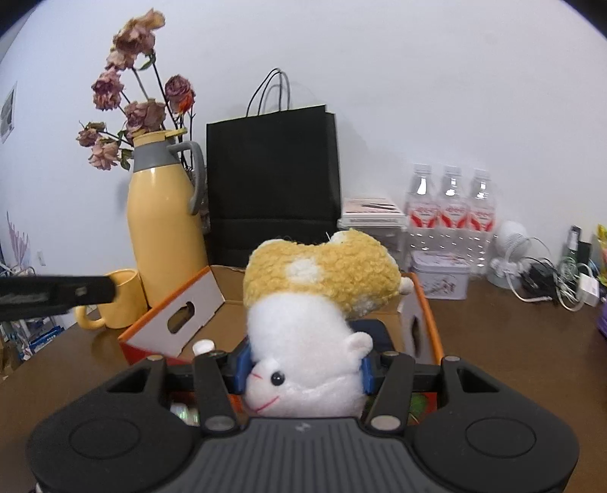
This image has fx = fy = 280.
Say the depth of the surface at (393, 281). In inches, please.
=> 6.4 in or so.
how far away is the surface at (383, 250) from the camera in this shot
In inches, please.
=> Somewhere near 6.5 in.
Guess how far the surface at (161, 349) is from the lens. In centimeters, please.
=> It's roughly 31.5 cm from the lens.
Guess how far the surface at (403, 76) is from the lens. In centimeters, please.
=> Roughly 43.5 cm.
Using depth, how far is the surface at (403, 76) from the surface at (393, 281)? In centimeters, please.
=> Close to 50.5 cm.
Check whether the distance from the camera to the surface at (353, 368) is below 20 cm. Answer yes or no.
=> yes
